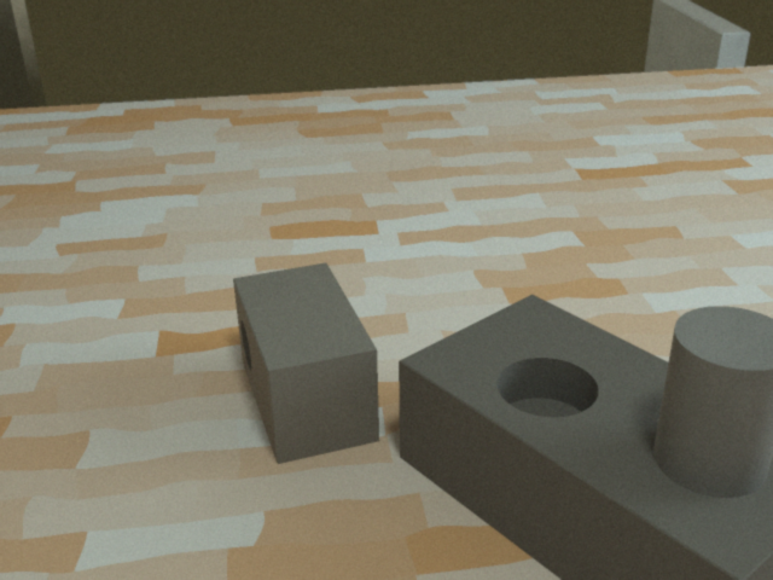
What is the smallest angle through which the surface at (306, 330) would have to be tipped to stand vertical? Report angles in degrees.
90
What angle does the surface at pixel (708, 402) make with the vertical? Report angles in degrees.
0
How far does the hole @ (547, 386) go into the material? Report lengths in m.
0.018
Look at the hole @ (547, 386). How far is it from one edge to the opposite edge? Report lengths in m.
0.034
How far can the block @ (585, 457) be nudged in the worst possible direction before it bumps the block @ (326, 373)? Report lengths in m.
0.012
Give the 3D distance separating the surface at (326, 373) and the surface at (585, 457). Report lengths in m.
0.101
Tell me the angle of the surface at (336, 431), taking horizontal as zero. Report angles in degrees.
90
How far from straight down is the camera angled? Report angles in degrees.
60
